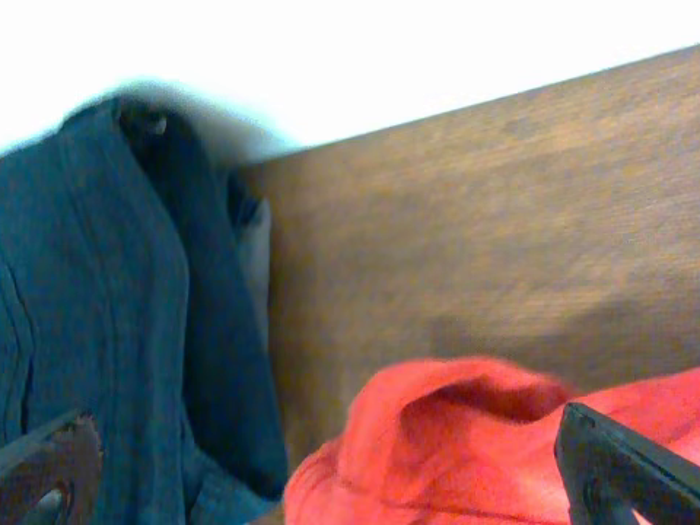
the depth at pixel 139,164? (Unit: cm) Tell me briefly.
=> Close to 19.5 cm.
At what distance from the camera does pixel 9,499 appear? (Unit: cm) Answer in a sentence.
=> It's roughly 6.8 cm from the lens.
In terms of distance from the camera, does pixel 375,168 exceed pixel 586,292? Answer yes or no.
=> yes
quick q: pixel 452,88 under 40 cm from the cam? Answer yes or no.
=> yes
